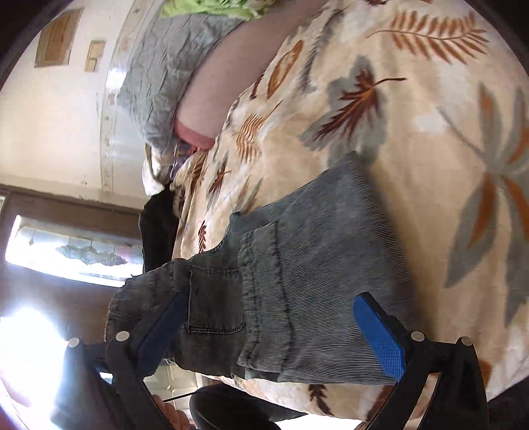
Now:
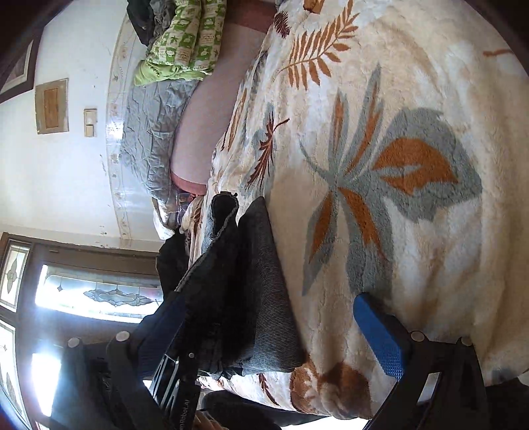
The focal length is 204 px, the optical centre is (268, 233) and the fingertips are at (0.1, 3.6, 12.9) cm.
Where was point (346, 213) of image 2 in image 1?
[509, 203]
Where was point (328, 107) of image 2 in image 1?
[471, 90]
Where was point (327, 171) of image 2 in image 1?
[483, 152]
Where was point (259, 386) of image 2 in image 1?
[304, 393]
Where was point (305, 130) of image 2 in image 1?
[443, 98]
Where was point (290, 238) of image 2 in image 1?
[423, 211]
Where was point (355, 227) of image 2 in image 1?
[517, 219]
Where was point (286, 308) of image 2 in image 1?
[409, 299]
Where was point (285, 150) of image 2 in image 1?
[406, 108]
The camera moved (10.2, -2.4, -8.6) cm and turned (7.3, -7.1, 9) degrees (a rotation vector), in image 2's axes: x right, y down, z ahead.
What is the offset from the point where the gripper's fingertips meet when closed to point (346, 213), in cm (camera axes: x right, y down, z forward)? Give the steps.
Same point in image 1: (509, 203)
Lens distortion: too large to triangulate
Depth by eye ≈ 12.3 cm
Right of the camera ≈ 5.0 cm
Down from the camera ≈ -1.3 cm
From the fingertips = (right, down, depth) - fingertips = (5.0, -1.3, 12.3) - (0.1, 3.6, 12.9) = (4.9, -4.9, -0.6) cm
Is that point where the fingertips would close? no
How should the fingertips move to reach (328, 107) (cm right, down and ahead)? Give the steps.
Same point in image 1: (471, 90)
Lens distortion: too large to triangulate
Depth by eye ≈ 14.7 cm
Right of the camera ≈ 5.3 cm
Down from the camera ≈ -10.9 cm
From the fingertips = (right, down, depth) - fingertips = (5.3, -10.9, 14.7) - (0.1, 3.6, 12.9) = (5.2, -14.5, 1.8) cm
Is that point where the fingertips would close? no
